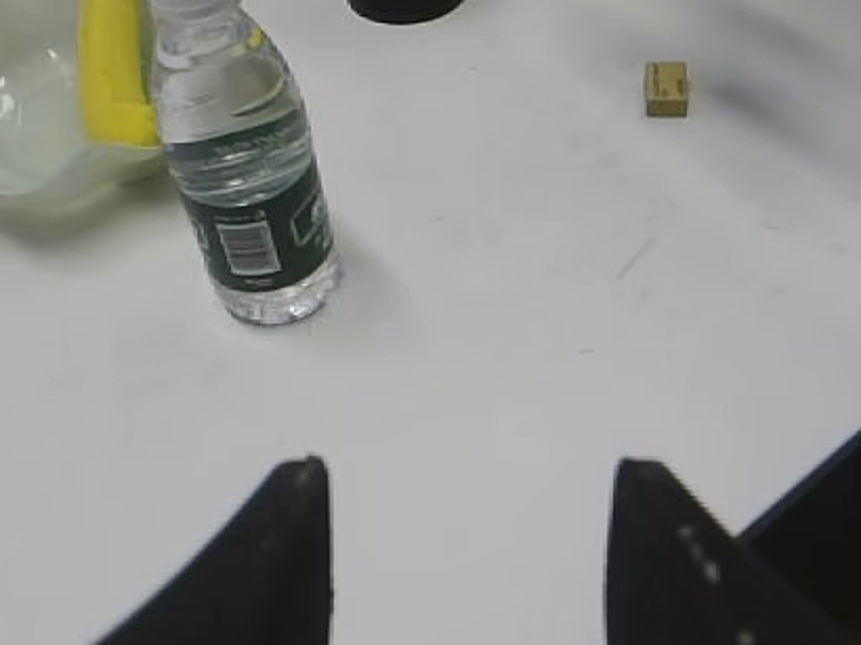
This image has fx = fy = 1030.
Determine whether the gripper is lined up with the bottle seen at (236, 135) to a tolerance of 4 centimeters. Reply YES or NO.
NO
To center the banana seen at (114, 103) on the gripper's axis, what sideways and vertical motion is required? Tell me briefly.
Go 17.1 centimeters left and 4.0 centimeters down.
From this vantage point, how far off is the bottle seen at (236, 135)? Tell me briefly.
The bottle seen at (236, 135) sits 38.8 centimeters from the camera.
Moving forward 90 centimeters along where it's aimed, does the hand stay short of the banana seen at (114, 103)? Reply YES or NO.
NO
